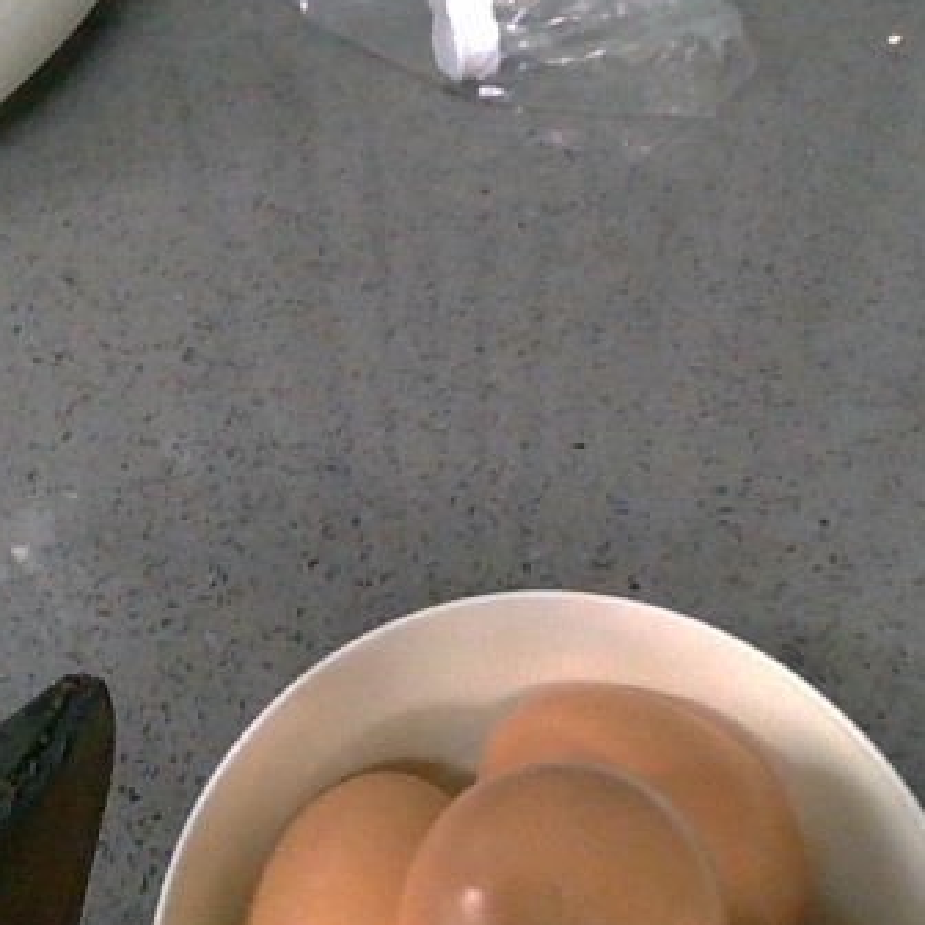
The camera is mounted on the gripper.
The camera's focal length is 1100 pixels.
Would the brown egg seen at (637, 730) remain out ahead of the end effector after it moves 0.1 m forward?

Nope

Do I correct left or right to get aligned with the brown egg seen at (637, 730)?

Going by the photo, right.

